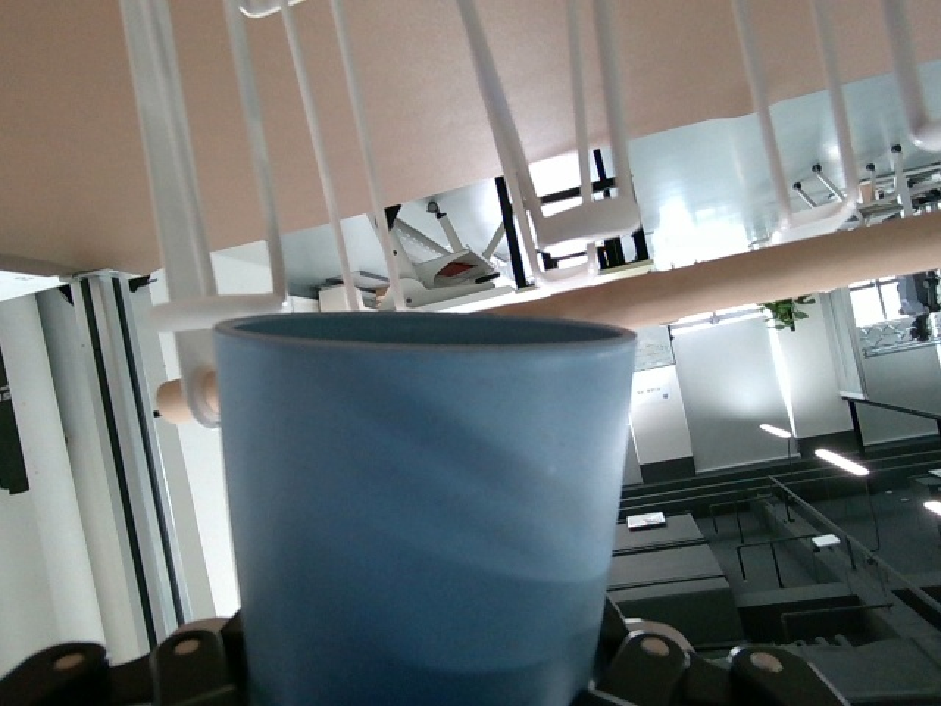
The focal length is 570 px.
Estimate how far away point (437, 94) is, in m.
0.356
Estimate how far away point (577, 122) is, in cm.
42.3
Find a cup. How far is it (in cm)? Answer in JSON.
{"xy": [419, 515], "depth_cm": 8.3}
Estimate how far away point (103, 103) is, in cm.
29.1
